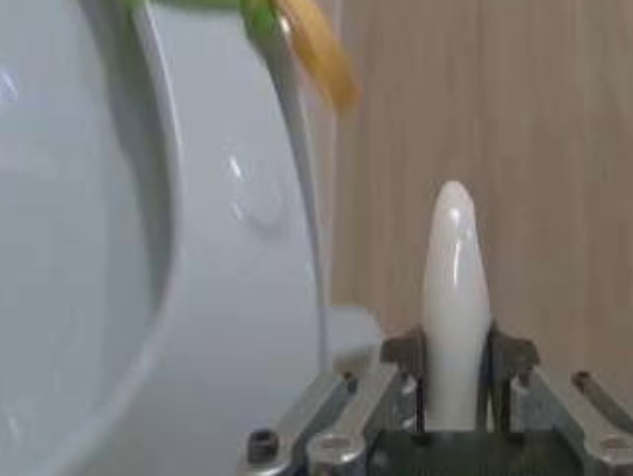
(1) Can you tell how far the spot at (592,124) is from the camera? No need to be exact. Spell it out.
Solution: Five hundred seventy millimetres.
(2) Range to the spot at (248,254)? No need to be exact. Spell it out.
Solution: Three hundred fifty-five millimetres.
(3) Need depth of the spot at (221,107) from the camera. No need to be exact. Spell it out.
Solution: Three hundred eighty-seven millimetres.
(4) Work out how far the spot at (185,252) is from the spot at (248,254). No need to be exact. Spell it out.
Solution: Thirty-three millimetres.
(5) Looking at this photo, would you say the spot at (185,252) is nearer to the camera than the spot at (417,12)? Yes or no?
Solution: Yes.
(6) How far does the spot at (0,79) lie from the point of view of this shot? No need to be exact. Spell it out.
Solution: Three hundred eighty-three millimetres.
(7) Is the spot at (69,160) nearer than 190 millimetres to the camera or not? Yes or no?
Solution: No.
